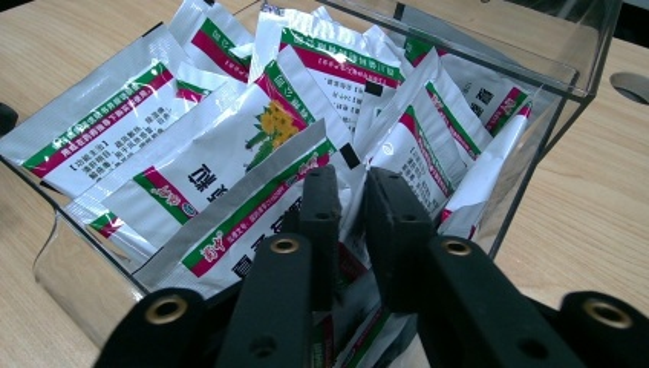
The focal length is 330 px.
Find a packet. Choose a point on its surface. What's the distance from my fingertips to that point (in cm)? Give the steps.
Where the fingertips would meet: pixel (350, 203), depth ≈ 11.2 cm
Packet: pixel (80, 137), depth ≈ 11.6 cm
Ahead = object depth − fingertip depth = 11.6 − 11.2 = 0.4 cm
Right of the fingertips ≈ -9.5 cm
Down from the fingertips ≈ -2.3 cm
Total distance = √(ahead² + right² + down²) = √(0.4² + (-9.5)² + (-2.3)²) = 9.8 cm
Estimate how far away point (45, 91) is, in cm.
26.4
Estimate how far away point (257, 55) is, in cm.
13.0
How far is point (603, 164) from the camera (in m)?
0.25
